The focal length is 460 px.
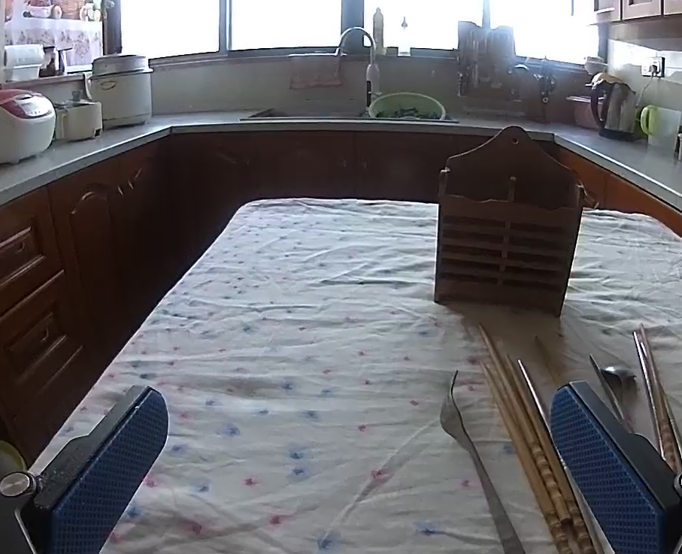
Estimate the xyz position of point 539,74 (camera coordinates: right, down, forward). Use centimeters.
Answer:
(85.4, -86.5, 173.5)

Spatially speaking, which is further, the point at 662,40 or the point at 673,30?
the point at 662,40

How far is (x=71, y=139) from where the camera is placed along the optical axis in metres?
1.370

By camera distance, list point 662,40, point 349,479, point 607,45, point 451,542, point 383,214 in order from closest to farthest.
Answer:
1. point 451,542
2. point 349,479
3. point 383,214
4. point 662,40
5. point 607,45

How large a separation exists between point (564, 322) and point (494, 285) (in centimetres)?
8.6

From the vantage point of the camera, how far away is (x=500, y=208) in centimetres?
43.5

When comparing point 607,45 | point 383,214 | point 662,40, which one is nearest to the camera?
point 383,214

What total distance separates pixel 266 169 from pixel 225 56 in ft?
2.846

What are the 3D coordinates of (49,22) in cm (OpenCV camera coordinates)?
(-136.1, -114.6, 158.7)

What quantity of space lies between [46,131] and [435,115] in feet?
4.747

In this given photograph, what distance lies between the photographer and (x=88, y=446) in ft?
0.260

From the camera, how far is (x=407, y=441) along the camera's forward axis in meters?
0.307

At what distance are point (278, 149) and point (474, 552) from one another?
1.559 metres

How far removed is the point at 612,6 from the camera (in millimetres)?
1352

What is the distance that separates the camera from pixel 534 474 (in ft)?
0.879

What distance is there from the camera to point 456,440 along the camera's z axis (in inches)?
12.08

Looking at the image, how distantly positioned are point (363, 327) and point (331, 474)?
0.611 feet

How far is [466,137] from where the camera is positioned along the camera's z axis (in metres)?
1.538

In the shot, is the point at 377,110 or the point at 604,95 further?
the point at 377,110

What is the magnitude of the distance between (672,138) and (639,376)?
1370 millimetres

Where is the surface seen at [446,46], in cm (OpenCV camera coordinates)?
(51.6, -113.7, 205.3)

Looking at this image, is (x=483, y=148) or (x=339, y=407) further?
(x=483, y=148)

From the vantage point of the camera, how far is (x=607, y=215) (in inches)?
30.04
